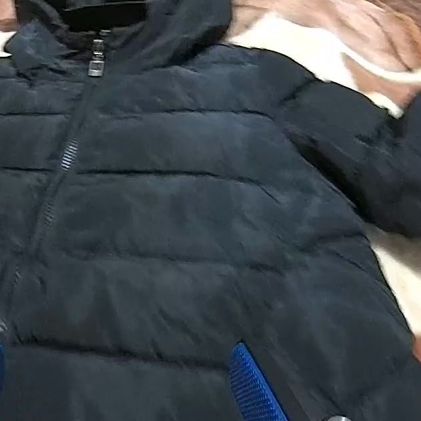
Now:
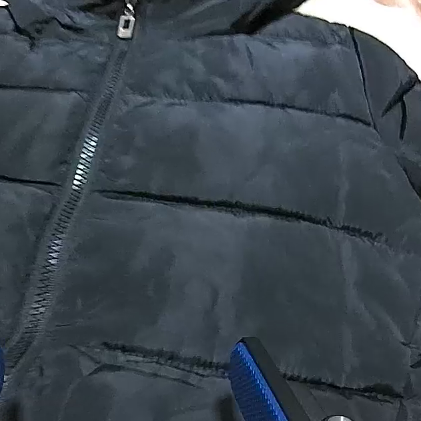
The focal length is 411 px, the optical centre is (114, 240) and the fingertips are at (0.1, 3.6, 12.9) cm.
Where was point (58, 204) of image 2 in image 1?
[53, 180]
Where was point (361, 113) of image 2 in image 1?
[260, 107]
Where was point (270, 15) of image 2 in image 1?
[199, 47]
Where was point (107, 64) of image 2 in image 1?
[83, 94]
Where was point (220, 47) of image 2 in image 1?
[160, 75]
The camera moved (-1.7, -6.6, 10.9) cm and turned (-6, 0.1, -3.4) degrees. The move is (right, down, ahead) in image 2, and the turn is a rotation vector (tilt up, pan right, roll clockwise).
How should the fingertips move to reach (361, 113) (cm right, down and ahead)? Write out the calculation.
In image 1: (260, 107)
Lens distortion: too large to triangulate
Estimated depth ≈ 21.4 cm
Right of the camera ≈ 15.4 cm
Down from the camera ≈ -7.9 cm
From the fingertips = (right, down, depth) - fingertips = (15.4, -7.9, 21.4) - (0.1, 3.6, 12.9) = (15.3, -11.5, 8.5) cm
If I closed now, would that point be between the fingertips? no
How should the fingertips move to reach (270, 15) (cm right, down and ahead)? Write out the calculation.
In image 1: (199, 47)
Lens distortion: too large to triangulate
Estimated depth ≈ 25.7 cm
Right of the camera ≈ 11.7 cm
Down from the camera ≈ -16.9 cm
From the fingertips = (right, down, depth) - fingertips = (11.7, -16.9, 25.7) - (0.1, 3.6, 12.9) = (11.6, -20.5, 12.8) cm
If I closed now, would that point be between the fingertips? no
